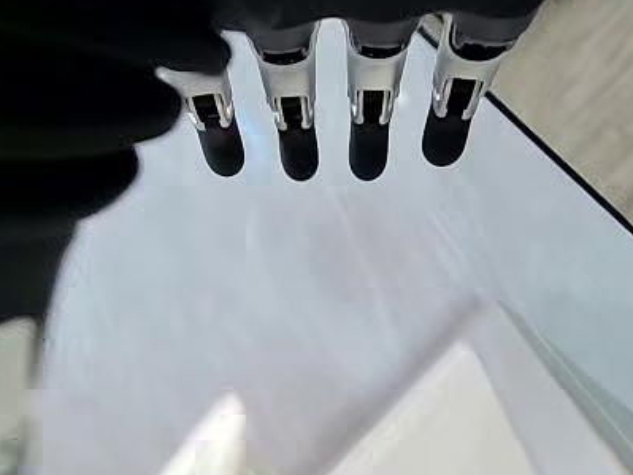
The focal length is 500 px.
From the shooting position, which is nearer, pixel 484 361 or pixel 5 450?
pixel 5 450

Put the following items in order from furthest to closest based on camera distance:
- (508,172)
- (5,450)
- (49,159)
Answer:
(508,172)
(5,450)
(49,159)

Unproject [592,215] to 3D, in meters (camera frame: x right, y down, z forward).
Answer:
(0.212, -0.016, 0.385)

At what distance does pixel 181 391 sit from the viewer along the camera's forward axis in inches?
17.59

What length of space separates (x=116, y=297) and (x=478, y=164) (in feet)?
1.061

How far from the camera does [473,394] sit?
0.377 metres

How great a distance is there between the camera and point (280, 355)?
1.414 ft

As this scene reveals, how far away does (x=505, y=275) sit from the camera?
0.398m

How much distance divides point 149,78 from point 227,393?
0.417 m

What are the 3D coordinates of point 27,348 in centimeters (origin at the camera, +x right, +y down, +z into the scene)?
(-4.8, 1.9, 8.3)

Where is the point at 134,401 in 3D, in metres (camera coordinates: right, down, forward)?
(-0.169, 0.152, 0.454)

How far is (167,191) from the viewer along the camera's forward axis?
420 millimetres

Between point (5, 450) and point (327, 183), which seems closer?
point (5, 450)

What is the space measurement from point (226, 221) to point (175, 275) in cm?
6.6

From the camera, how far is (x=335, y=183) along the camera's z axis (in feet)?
1.330

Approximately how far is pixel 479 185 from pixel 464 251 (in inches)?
2.09

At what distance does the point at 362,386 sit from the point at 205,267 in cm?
17.1

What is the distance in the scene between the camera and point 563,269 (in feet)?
1.287

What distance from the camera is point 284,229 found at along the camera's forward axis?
415mm

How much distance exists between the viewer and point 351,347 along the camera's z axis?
1.383 feet

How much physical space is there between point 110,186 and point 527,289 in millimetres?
389

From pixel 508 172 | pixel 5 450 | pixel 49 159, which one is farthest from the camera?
pixel 508 172

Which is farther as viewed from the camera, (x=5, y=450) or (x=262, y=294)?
(x=262, y=294)
